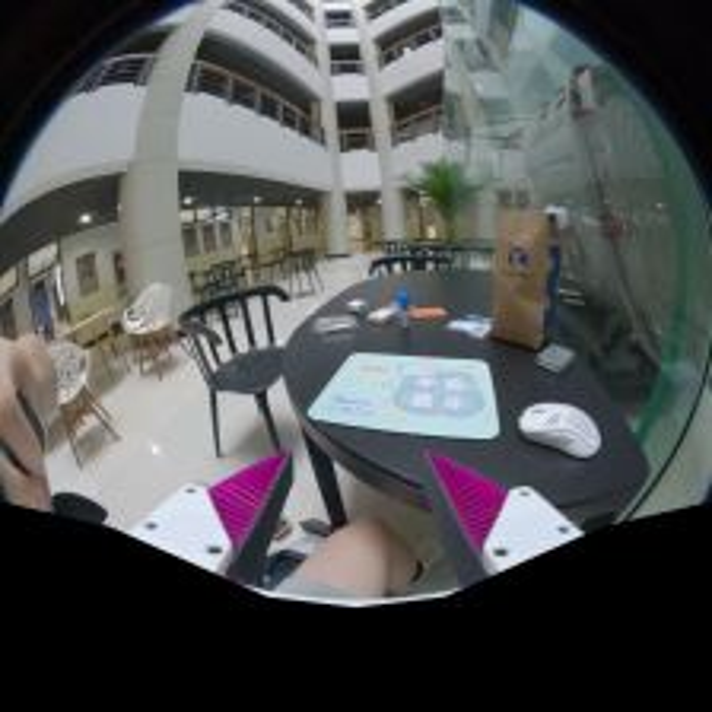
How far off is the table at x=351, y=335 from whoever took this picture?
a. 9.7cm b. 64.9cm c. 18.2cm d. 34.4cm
b. 64.9cm
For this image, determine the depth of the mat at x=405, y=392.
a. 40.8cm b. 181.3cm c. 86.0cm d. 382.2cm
a. 40.8cm
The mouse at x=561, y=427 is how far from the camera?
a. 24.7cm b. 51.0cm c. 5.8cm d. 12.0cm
a. 24.7cm
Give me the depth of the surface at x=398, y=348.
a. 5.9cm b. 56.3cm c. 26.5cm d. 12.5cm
b. 56.3cm
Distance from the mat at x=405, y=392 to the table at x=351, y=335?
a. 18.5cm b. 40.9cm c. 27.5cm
c. 27.5cm
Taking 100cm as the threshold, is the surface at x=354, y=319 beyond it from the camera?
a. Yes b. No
b. No
